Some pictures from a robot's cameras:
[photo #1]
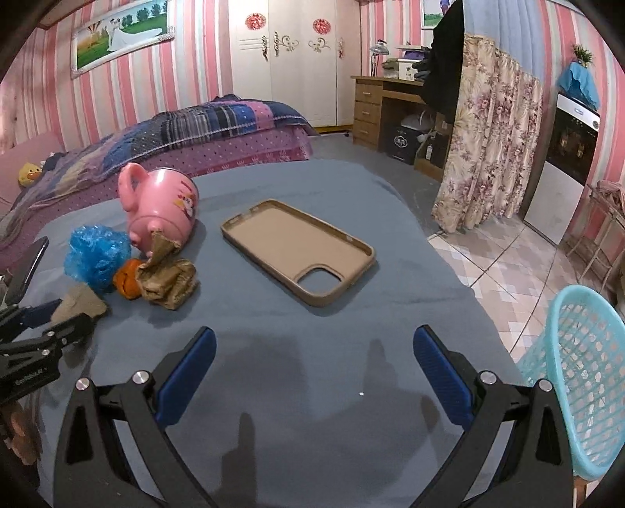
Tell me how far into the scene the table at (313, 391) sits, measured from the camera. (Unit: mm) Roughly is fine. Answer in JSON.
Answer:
{"answer_mm": 123}
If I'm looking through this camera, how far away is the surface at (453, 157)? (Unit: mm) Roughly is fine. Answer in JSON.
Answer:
{"answer_mm": 810}
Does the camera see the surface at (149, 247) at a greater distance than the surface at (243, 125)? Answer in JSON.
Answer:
{"answer": false}
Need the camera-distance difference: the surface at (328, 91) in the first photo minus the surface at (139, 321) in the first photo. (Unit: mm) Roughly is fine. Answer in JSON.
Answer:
{"answer_mm": 2137}
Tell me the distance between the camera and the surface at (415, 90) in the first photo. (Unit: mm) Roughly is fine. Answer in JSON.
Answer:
{"answer_mm": 1441}
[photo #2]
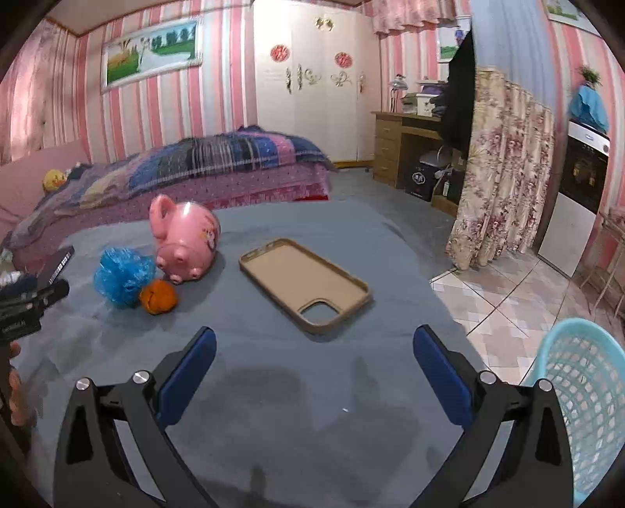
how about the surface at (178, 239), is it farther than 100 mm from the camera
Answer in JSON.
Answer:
{"answer": true}
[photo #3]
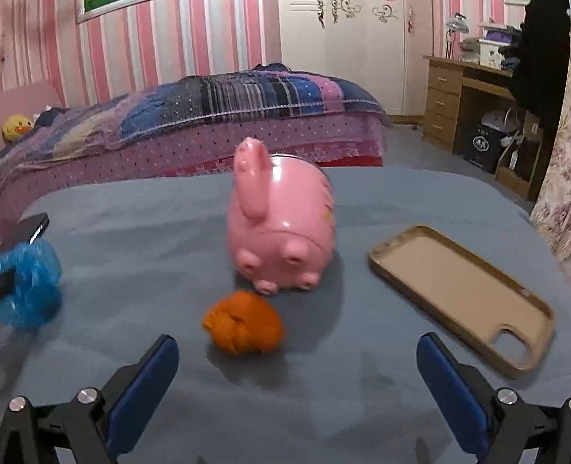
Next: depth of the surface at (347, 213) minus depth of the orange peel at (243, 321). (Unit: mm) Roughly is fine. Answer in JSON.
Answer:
{"answer_mm": 114}
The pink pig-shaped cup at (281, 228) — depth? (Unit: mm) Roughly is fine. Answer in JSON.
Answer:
{"answer_mm": 165}
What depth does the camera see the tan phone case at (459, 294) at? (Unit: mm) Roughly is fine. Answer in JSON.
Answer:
{"answer_mm": 174}
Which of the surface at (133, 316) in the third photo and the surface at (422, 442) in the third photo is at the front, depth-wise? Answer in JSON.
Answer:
{"answer": "surface at (422, 442) in the third photo"}
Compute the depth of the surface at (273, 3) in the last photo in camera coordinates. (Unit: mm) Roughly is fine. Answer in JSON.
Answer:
{"answer_mm": 2020}
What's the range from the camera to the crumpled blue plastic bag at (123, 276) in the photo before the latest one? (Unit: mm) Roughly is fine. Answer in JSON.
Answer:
{"answer_mm": 184}
